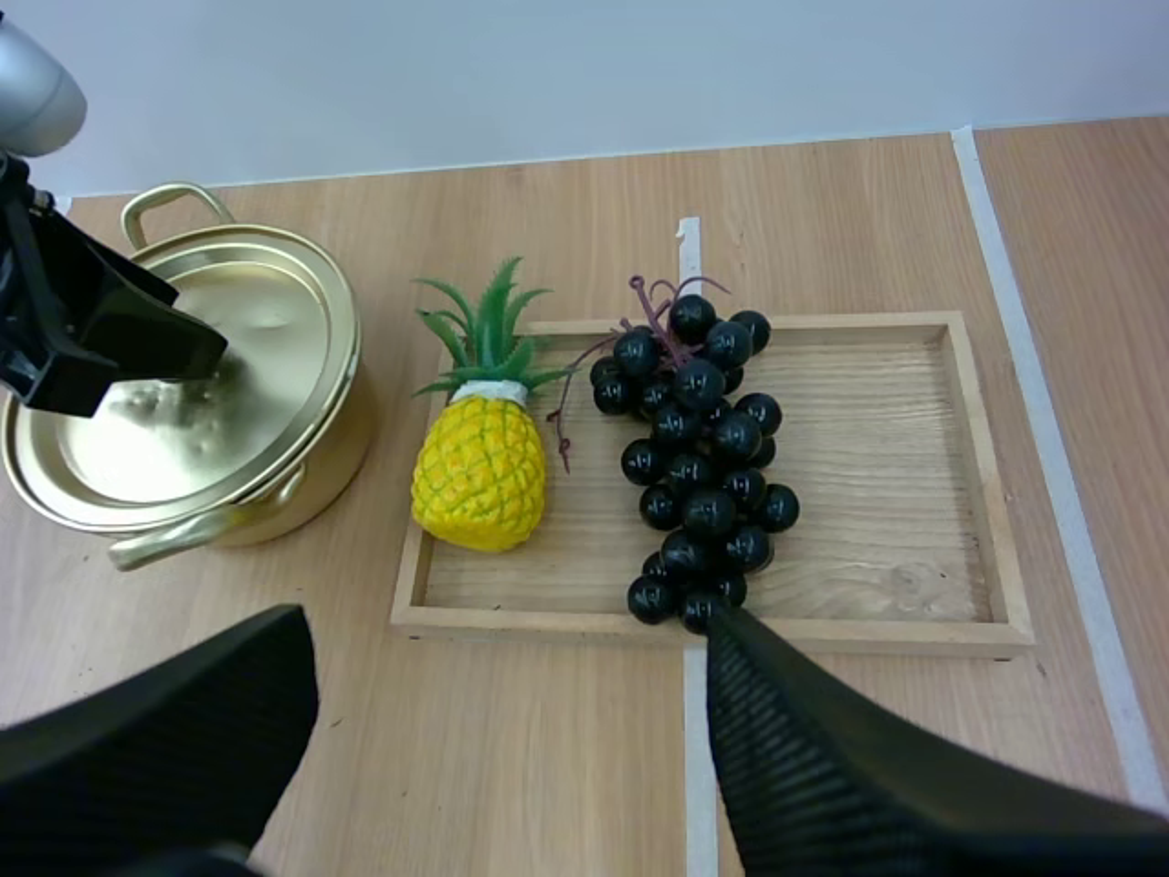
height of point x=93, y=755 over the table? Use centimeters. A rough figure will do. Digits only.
25
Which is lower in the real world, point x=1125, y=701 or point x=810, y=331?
point x=1125, y=701
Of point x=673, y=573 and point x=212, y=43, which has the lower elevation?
point x=673, y=573
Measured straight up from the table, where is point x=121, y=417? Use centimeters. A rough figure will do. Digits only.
7
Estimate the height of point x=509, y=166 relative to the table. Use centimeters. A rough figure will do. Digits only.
0
